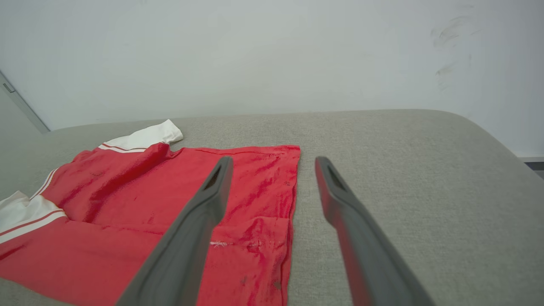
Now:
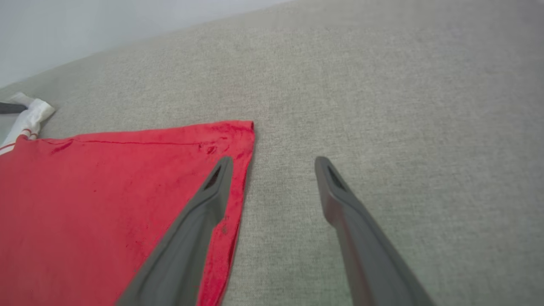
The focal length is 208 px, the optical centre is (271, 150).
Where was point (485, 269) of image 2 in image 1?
[462, 272]
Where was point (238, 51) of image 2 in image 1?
[294, 134]
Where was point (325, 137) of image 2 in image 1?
[356, 189]
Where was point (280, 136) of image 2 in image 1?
hidden
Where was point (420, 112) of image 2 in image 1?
[413, 183]
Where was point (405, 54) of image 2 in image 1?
[402, 151]
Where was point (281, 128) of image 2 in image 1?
hidden
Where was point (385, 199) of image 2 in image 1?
[396, 227]
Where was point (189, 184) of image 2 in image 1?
[268, 205]
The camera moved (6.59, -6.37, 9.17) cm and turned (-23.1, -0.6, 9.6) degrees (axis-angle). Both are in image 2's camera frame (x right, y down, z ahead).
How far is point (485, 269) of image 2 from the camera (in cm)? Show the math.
Match in image 1: (462, 272)
Lens distortion: too large to triangulate
Depth ≈ 10.8 cm
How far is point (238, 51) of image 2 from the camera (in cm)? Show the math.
Match in image 1: (294, 134)
Lens distortion: small
With the camera's turn undone = (294, 134) rotated by (23.1, 0.6, -9.6) degrees = (288, 38)
Parallax in x = 288 - 238 = 50 px
Pixels from centre = 288 - 271 = 17 px
Depth = (focal length * move right - pixels from centre * move ahead) / parallax = (208 * 6.59 - 17 * 9.17) / 50 = (1370.72 - 155.89) / 50 = 1214.83 / 50 = 24.3 cm
